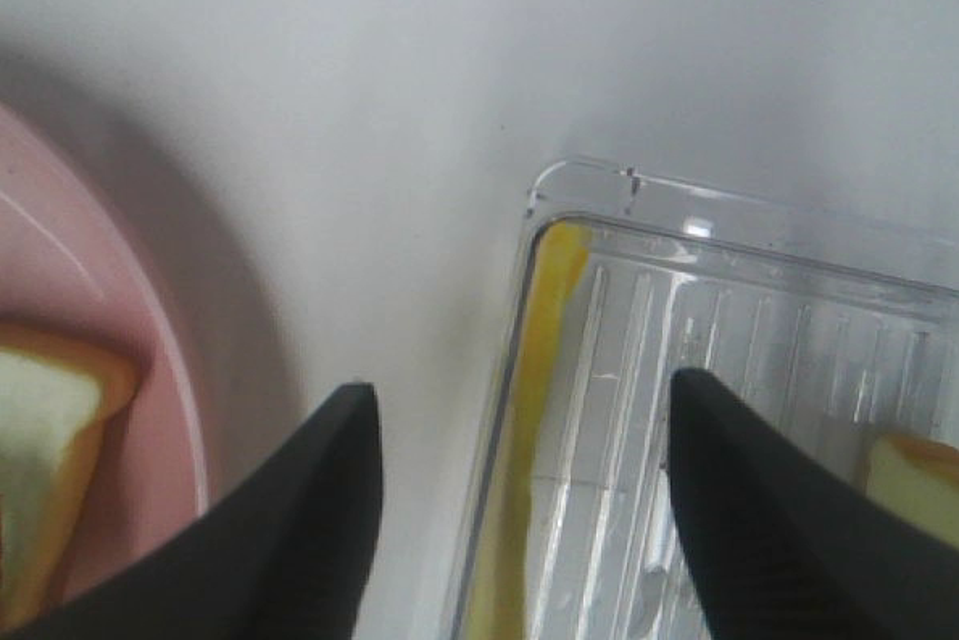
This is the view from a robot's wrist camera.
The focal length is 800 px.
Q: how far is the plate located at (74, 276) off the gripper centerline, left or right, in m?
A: left 0.10 meters
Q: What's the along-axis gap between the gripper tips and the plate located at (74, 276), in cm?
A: 7 centimeters
